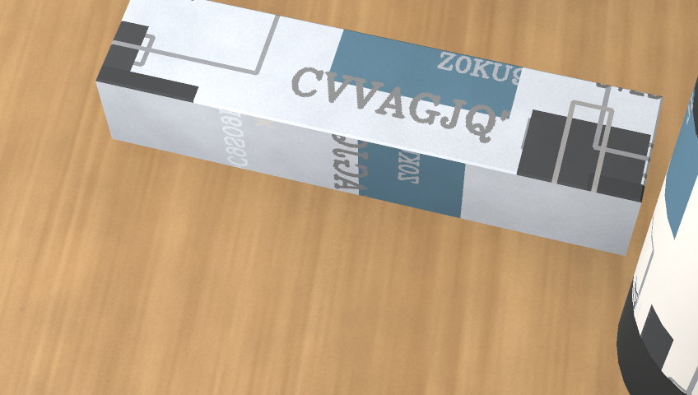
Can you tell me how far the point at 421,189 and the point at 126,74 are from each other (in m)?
0.118

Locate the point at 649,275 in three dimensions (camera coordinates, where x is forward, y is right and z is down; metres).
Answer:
(0.484, 0.096, 0.025)

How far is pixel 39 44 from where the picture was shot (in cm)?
62.2

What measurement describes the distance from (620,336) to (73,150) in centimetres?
22.4

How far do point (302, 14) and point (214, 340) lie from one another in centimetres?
15.1

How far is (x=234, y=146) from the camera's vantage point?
57.5 cm

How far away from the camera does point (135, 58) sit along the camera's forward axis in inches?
22.26

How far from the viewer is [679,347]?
1.572 feet

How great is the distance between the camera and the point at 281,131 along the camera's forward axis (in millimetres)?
557

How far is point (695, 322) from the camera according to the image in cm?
46.0

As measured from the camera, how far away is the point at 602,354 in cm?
54.8

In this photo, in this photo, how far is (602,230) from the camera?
0.555 metres

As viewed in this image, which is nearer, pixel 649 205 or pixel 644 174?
pixel 644 174

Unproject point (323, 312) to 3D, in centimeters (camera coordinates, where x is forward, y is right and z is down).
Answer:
(55.8, -0.9, 4.3)

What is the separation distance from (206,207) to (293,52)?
2.74 inches

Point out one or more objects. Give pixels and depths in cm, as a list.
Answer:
- box (383, 118): 55.0 cm
